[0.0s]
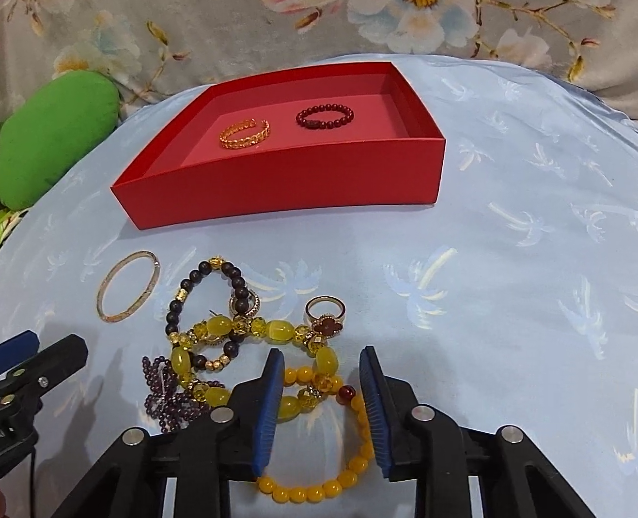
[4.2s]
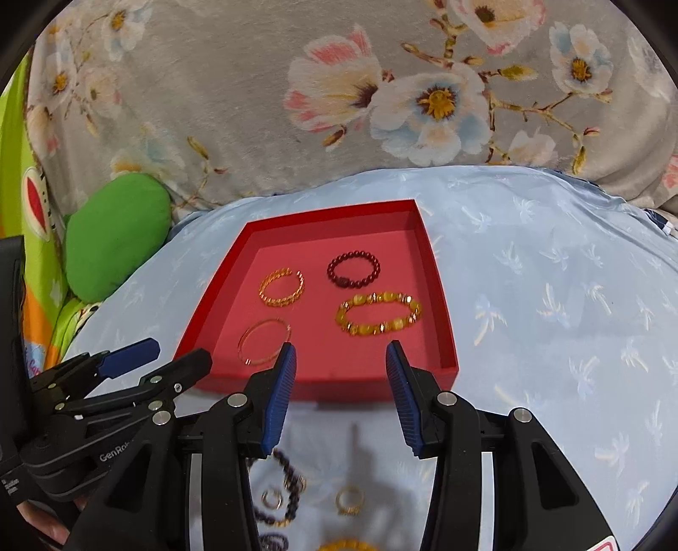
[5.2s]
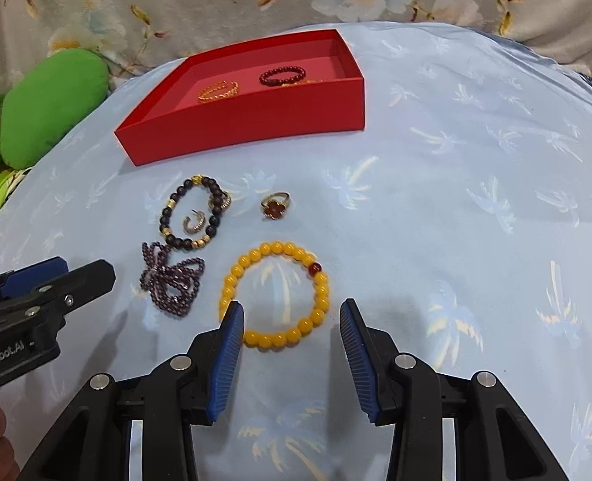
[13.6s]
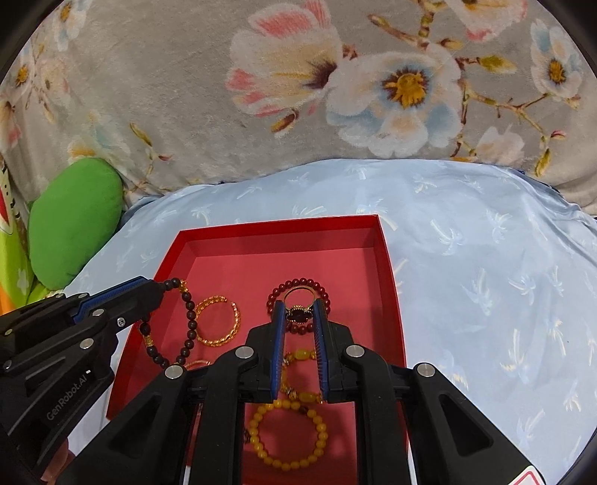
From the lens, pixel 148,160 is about 0.393 m away.
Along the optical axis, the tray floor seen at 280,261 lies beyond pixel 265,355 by 0.189 m.
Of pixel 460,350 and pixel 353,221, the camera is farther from pixel 353,221.
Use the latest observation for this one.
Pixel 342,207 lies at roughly 0.280 m from the camera.
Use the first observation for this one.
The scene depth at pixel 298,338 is 0.140 m.
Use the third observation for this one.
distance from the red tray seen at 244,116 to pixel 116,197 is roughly 0.149 m
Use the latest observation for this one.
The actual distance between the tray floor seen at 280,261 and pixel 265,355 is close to 0.191 m.
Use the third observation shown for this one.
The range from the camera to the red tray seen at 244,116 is 0.217 m.
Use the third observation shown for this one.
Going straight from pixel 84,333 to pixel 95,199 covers 0.158 m.
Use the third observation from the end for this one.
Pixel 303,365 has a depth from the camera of 0.233 m.
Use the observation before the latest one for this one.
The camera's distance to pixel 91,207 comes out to 0.238 m.
